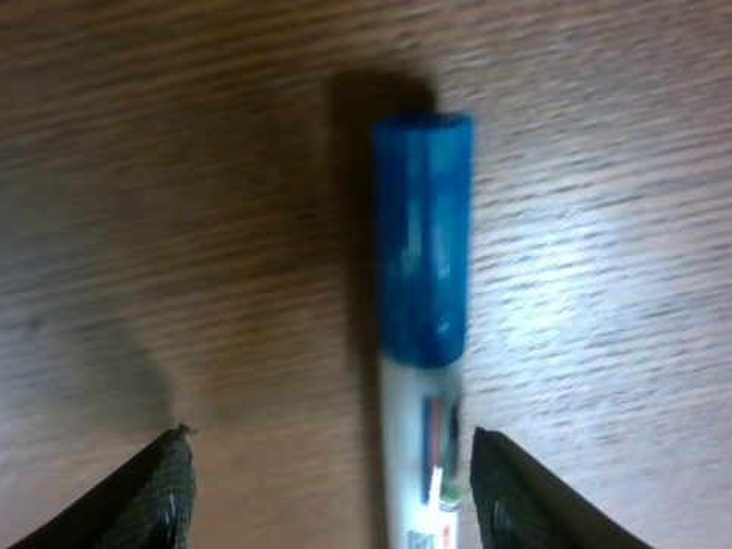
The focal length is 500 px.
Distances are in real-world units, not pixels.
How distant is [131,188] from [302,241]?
0.029m

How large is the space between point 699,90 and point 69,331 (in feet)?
0.378

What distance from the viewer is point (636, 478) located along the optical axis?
0.125 metres

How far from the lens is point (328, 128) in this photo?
0.253ft

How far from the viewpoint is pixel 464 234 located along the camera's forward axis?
0.248 ft

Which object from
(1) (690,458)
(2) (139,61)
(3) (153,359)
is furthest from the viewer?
(1) (690,458)

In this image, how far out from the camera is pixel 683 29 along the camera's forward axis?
7.7 cm

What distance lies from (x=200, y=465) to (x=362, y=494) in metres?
0.038

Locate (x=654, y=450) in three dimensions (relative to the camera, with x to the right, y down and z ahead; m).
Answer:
(0.068, 0.042, 0.121)

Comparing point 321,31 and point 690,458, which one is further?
point 690,458

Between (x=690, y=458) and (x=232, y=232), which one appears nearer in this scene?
(x=232, y=232)

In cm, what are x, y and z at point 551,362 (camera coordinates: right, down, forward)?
(3.8, 1.8, 10.4)

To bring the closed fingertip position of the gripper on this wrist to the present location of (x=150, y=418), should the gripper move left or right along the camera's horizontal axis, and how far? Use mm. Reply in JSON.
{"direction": "left", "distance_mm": 38}

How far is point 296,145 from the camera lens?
0.078m

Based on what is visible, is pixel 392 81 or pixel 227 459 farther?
pixel 227 459

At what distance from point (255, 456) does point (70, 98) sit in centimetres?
7.8

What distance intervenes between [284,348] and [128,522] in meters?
0.039

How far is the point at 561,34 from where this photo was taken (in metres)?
0.075

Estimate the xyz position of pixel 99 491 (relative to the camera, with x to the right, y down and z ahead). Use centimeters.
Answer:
(-3.7, 3.0, 6.6)

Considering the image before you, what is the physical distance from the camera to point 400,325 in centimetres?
8.0

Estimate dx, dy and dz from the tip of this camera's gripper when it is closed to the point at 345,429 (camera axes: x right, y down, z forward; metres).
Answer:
(0.002, -0.001, 0.011)

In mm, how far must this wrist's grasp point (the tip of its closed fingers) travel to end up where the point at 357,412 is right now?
12

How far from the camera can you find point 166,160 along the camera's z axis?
76mm

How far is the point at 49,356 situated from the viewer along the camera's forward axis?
0.089m

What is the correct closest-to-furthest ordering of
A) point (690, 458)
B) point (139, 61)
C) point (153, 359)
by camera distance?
1. point (139, 61)
2. point (153, 359)
3. point (690, 458)

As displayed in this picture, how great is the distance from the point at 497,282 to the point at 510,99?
0.033 metres

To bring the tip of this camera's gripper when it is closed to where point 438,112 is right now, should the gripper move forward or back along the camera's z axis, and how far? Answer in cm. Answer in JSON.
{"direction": "back", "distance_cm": 1.8}
